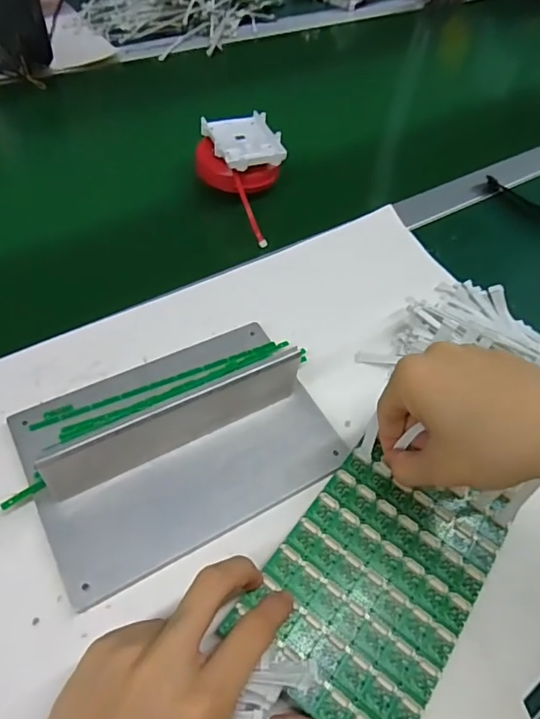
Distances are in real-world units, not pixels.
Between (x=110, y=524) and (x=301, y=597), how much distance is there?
0.403ft

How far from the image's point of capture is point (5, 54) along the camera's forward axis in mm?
612

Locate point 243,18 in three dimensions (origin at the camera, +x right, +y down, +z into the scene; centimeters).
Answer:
(-4.2, -54.7, 81.2)

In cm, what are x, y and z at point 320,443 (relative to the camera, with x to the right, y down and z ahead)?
(3.7, 6.1, 36.6)

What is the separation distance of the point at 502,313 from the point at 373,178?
92.5cm

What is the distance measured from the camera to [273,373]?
0.344 m

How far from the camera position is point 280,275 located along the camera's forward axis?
1.501 ft

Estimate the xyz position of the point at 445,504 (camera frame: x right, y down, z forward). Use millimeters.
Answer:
(119, 98, 342)

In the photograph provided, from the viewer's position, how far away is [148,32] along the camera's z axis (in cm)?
74.8

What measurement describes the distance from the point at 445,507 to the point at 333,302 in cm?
20.3

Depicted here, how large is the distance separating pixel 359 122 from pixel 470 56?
503 mm

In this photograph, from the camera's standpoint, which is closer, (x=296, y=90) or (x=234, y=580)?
(x=234, y=580)

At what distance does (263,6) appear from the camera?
847 millimetres

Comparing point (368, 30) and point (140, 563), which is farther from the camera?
point (368, 30)

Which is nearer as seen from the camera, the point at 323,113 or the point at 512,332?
the point at 512,332

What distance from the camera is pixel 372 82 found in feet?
3.611

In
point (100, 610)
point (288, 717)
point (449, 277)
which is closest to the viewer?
point (288, 717)

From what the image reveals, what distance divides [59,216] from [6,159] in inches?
5.55

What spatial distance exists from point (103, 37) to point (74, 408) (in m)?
0.631

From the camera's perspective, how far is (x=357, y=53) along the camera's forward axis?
1039 mm

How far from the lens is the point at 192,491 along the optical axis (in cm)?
33.2

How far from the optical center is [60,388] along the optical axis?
0.373 metres

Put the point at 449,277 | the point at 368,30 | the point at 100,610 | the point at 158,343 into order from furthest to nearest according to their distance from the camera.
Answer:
the point at 368,30, the point at 449,277, the point at 158,343, the point at 100,610
